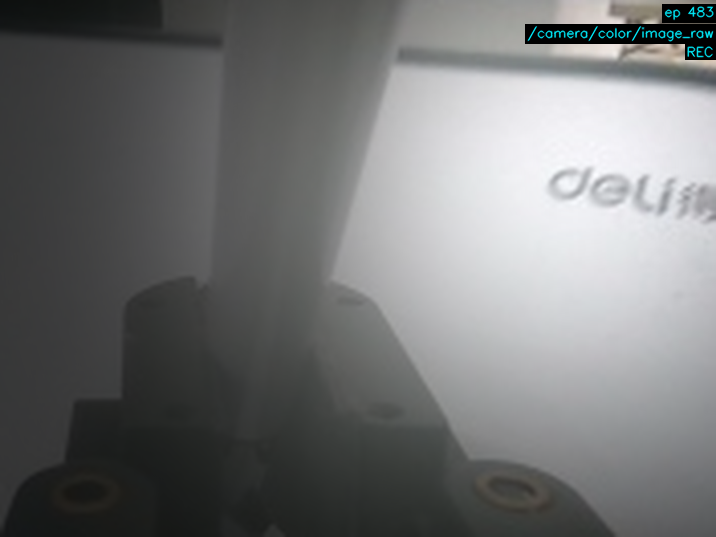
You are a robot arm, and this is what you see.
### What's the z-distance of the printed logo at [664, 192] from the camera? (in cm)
14.5

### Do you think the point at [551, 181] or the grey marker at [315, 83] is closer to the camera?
grey marker at [315, 83]

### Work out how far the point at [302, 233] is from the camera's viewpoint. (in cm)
7.5

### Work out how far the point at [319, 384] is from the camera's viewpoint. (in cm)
8.6

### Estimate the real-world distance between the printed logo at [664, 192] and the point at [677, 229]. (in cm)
0.6

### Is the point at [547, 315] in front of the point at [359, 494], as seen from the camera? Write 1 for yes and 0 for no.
0

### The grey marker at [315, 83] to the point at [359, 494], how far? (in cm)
3.6

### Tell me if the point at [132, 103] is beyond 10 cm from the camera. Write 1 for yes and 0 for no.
1

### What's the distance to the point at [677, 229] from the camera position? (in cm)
14.2

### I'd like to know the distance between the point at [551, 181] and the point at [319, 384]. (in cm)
7.7

